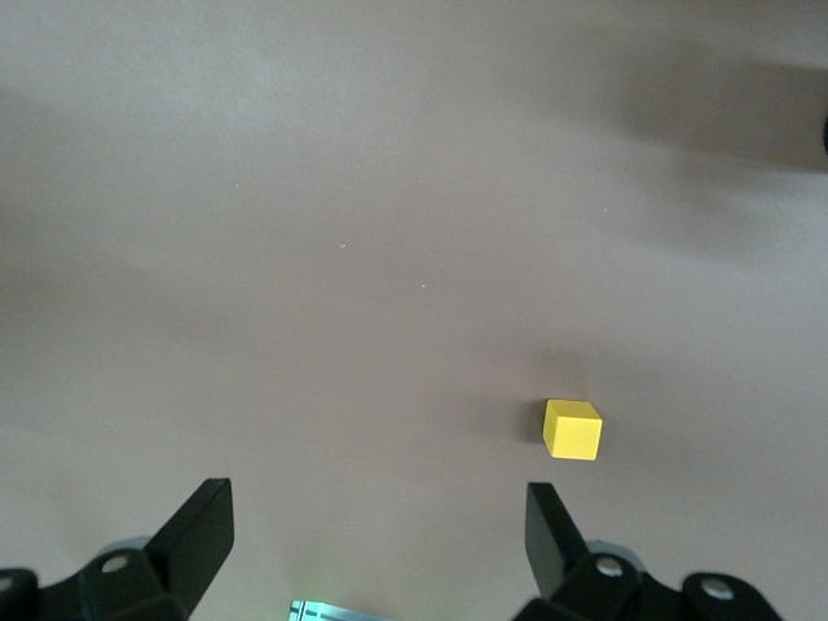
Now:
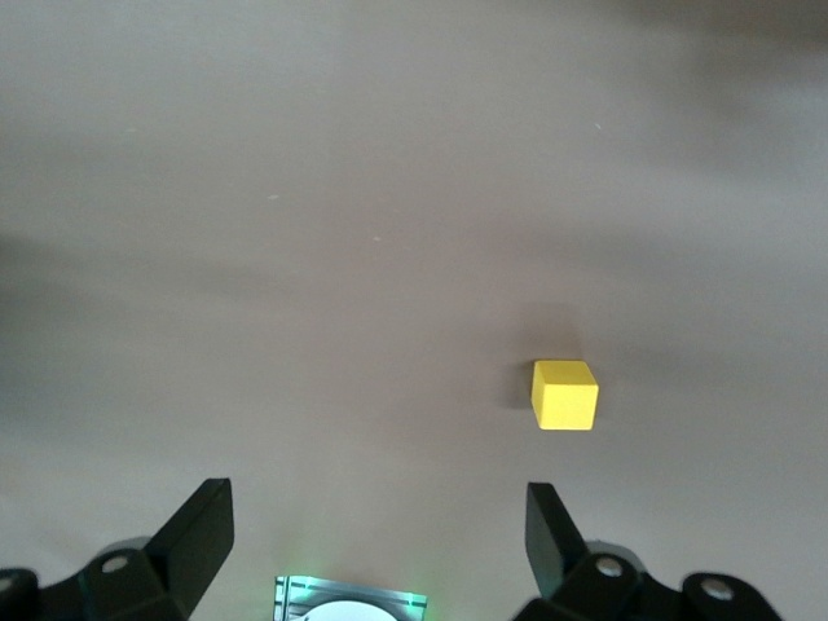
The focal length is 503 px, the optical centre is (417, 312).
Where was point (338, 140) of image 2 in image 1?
[401, 205]
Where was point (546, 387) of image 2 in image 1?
[558, 419]
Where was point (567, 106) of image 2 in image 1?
[582, 193]
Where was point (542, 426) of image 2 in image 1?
[553, 454]
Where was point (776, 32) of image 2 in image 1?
[737, 154]
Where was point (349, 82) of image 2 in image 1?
[416, 162]
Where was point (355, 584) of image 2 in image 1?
[367, 613]
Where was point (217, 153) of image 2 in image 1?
[303, 208]
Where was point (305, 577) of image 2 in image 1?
[319, 604]
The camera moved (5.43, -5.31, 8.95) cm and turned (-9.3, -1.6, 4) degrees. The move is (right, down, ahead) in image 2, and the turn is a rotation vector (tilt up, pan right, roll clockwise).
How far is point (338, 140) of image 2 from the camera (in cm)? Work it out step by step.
In image 1: (401, 205)
Lens distortion: small
Without the rotation = (401, 205) rotated by (9.3, 1.6, -4) degrees = (404, 117)
Shift in x = 404 - 338 = 66 px
Pixels from centre = 404 - 417 = -13 px
Depth = (focal length * move right - pixels from centre * move ahead) / shift = (503 * 5.43 - (-13) * 8.95) / 66 = (2731.29 - (-116.35)) / 66 = 2847.64 / 66 = 43.1 cm
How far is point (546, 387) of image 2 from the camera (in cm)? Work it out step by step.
In image 1: (558, 419)
Lens distortion: small
Without the rotation = (558, 419) rotated by (9.3, 1.6, -4) degrees = (575, 326)
Shift in y = 326 - 387 = -61 px
Pixels from centre = 326 - 312 = 14 px
Depth = (focal length * move down - pixels from centre * move ahead) / shift = (503 * (-5.31) - 14 * 8.95) / (-61) = (-2670.93 - 125.3) / (-61) = -2796.23 / (-61) = 45.8 cm
